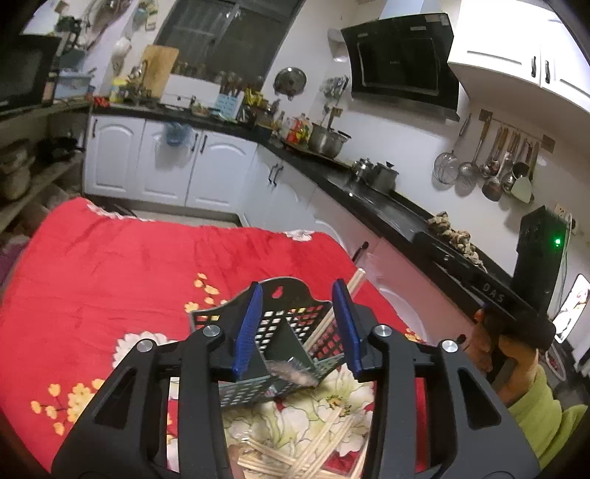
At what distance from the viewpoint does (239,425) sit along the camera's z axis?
190mm

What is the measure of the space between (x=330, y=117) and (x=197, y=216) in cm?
137.2

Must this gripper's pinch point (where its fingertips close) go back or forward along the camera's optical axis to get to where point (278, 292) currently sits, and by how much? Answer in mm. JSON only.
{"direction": "forward", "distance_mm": 103}

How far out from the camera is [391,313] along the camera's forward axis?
19.57 inches

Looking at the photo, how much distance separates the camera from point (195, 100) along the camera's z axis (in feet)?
5.158

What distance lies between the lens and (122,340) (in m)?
0.210

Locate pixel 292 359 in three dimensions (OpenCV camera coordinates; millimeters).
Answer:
(-3, 141, 230)

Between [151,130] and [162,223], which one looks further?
[151,130]

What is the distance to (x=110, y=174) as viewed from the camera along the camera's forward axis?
1.152 meters

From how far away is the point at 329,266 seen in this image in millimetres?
585

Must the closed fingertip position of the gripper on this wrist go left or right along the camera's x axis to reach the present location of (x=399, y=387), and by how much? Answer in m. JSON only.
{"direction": "right", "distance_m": 0.031}

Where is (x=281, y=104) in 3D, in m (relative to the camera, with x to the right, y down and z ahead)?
(-0.127, -1.231, 1.898)

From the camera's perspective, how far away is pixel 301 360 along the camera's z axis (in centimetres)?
21.9

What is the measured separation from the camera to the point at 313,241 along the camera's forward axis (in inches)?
26.67

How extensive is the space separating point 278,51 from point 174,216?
173.6cm

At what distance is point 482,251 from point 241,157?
1569 mm

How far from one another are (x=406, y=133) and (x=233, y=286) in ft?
4.220

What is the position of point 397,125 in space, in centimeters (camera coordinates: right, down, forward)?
(64.2, -68.3, 120.0)

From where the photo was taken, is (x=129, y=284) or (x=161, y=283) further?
(x=161, y=283)

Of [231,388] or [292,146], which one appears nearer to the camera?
[231,388]

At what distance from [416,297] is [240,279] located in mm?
427

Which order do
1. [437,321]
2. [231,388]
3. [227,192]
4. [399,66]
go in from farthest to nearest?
[227,192], [399,66], [437,321], [231,388]

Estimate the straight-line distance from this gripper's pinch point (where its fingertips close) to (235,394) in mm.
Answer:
140

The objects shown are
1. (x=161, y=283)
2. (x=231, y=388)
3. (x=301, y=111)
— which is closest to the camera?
(x=231, y=388)

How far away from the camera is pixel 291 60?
1687mm

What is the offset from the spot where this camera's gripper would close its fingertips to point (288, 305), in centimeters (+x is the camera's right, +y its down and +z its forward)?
(-0.7, 4.4, 11.4)

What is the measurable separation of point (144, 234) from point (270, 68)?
1996mm
